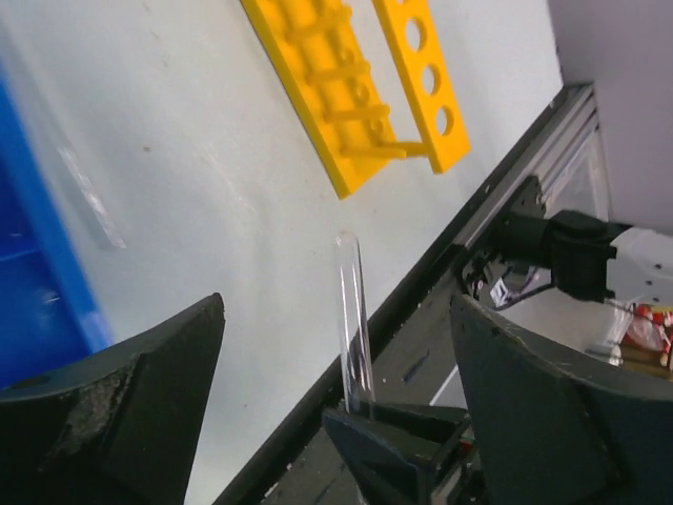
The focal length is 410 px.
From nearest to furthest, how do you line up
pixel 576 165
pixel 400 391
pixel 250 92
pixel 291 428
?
pixel 250 92, pixel 291 428, pixel 400 391, pixel 576 165

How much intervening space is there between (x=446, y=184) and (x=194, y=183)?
0.927 feet

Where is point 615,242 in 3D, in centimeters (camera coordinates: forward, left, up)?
(41.0, -27.8, 1.4)

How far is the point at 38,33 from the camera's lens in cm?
22.3

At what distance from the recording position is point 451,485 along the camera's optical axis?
18.7 centimetres

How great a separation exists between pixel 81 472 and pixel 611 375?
0.096 metres

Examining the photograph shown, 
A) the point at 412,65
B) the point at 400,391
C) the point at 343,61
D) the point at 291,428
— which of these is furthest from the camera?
the point at 400,391

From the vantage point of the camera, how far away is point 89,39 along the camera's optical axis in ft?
0.780

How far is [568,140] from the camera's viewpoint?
617 millimetres

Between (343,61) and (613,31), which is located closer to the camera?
(343,61)

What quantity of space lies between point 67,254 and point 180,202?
0.110 meters

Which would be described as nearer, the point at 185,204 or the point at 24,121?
the point at 24,121

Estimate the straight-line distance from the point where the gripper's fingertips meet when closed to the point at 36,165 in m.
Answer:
0.136

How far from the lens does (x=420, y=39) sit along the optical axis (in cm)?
29.4

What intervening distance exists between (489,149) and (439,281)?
17.6cm

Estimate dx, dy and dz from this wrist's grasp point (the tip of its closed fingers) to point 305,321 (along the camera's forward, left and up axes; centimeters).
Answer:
(21.9, 2.9, -4.1)

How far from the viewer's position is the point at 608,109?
0.647 meters

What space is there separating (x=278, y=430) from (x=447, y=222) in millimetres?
285

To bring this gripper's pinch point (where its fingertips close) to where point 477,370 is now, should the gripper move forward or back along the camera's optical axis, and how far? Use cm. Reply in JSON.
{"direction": "back", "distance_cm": 3.0}

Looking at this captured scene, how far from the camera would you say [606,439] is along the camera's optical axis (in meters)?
0.062

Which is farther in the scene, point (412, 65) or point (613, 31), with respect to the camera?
point (613, 31)

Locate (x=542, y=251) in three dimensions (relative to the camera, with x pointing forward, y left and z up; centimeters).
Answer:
(47.7, -23.6, 0.5)

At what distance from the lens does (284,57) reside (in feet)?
0.989

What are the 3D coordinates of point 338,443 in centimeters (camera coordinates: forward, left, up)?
(24.9, 0.1, -11.4)

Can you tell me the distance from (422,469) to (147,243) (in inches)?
8.55

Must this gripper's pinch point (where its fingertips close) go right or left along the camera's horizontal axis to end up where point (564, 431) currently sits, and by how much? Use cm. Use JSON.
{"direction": "right", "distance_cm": 4.2}

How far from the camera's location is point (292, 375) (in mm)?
369
